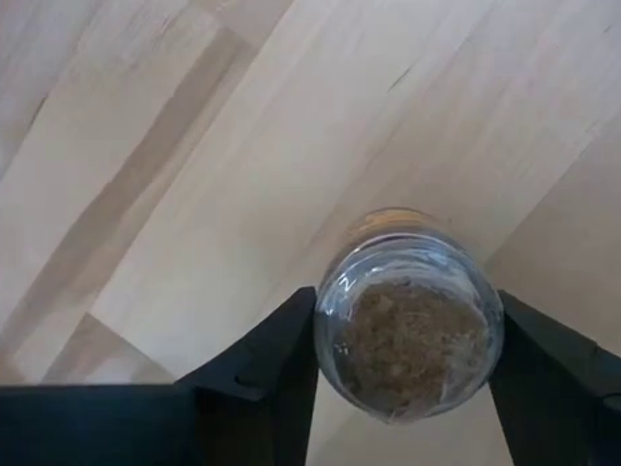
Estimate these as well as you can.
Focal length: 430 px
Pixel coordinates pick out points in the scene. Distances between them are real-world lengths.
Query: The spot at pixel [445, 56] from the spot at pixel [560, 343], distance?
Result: 3.5 inches
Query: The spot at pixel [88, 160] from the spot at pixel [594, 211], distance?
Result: 6.4 inches
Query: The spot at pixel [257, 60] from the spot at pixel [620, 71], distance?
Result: 4.2 inches
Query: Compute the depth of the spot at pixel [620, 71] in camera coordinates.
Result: 4.6 inches
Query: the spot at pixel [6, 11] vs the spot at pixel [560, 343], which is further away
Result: the spot at pixel [6, 11]
